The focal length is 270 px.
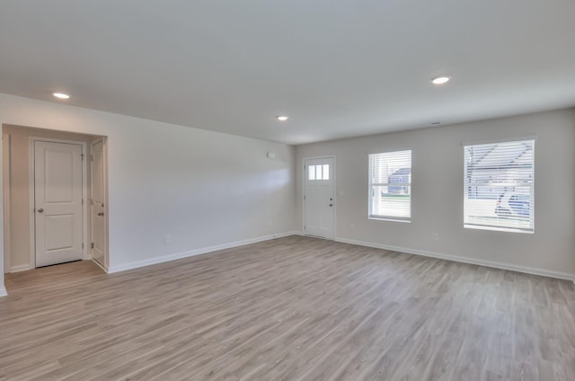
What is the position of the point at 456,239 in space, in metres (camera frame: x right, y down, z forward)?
(3.01, 0.87, 4.73)

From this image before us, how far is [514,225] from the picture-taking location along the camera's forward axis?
13.9 ft

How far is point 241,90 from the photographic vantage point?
3.08 metres

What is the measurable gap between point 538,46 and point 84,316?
4795 mm

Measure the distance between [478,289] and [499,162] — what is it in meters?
2.21

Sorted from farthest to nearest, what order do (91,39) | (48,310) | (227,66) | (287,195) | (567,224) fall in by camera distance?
(287,195) > (567,224) > (48,310) > (227,66) > (91,39)

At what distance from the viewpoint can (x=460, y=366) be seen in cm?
201

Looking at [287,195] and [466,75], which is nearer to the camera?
[466,75]

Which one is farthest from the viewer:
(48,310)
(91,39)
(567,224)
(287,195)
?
(287,195)

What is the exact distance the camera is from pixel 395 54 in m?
2.23

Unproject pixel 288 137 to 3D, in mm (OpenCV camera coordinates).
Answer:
(30, -1203, 5988)

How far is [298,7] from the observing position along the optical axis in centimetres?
166

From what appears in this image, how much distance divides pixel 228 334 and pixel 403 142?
15.4ft

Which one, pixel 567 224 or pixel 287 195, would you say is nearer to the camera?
pixel 567 224

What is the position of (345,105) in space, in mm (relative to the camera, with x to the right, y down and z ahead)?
(789, -1156, 3623)

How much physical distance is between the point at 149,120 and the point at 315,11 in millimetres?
3778

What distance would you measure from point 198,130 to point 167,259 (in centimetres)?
246

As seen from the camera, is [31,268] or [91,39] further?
[31,268]

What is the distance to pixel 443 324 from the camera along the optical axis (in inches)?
102

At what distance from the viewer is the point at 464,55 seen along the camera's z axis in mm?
2248

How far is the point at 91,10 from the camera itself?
5.53 ft

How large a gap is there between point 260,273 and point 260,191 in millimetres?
2621

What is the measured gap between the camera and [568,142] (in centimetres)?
379
